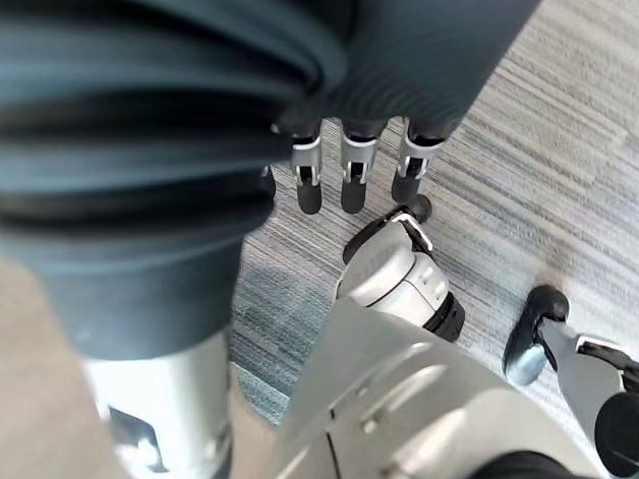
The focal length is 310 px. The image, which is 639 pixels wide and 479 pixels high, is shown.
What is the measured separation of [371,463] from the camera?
11.0 cm

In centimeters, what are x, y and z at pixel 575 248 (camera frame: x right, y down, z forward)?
(43.4, 1.6, 53.2)

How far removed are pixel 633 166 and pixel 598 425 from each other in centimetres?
42.3

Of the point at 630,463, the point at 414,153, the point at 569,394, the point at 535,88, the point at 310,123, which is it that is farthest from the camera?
the point at 535,88

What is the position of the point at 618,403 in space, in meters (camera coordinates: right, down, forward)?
(0.307, 0.169, 0.311)

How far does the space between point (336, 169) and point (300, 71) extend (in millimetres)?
508

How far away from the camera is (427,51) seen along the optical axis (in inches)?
2.61

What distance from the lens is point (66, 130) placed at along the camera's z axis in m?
0.04

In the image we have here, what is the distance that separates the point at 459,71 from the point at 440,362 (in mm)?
116

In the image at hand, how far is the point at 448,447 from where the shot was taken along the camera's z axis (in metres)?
0.11

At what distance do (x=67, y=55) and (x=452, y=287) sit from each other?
600 mm

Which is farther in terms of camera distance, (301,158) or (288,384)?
(288,384)

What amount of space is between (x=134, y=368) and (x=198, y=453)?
3.3 cm

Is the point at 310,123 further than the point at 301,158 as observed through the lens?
No

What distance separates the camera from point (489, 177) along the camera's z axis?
1.744 ft

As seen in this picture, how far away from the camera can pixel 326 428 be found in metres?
0.14

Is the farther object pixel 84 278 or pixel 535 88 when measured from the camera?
pixel 535 88

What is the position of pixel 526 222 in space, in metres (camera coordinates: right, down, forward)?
(0.352, -0.029, 0.535)

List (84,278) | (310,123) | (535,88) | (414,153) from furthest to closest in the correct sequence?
(535,88) > (414,153) > (310,123) > (84,278)

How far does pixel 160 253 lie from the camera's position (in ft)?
0.18

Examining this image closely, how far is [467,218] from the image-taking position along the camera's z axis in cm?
54.4

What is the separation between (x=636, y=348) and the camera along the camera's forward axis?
53.9 cm
